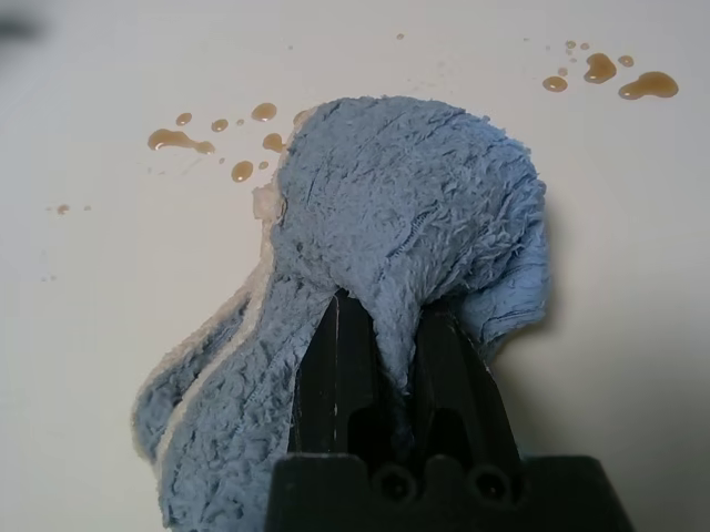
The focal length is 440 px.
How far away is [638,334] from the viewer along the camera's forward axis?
131mm

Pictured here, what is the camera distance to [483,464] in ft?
0.215

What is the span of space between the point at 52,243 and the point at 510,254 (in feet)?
0.651

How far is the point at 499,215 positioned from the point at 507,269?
0.057 feet

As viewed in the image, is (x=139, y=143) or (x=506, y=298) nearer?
(x=506, y=298)

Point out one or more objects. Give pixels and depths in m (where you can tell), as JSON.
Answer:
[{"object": "water", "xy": [219, 125]}, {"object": "rag", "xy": [388, 245], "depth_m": 0.103}]

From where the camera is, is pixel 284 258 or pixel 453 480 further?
pixel 284 258

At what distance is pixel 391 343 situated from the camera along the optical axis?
94 mm

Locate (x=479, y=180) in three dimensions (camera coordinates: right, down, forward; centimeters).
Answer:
(3.2, -2.1, 10.8)

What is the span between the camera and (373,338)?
0.094 m

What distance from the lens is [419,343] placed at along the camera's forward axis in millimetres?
94

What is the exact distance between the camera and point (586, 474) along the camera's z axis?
0.063 meters

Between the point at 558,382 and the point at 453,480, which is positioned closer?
the point at 453,480

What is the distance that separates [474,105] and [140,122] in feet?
0.534

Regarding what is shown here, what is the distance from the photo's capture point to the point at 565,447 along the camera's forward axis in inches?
4.91

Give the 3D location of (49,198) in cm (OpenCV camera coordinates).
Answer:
(-14.6, -3.3, 21.1)

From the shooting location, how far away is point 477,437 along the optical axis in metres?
0.072

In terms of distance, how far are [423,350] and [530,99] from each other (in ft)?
0.430
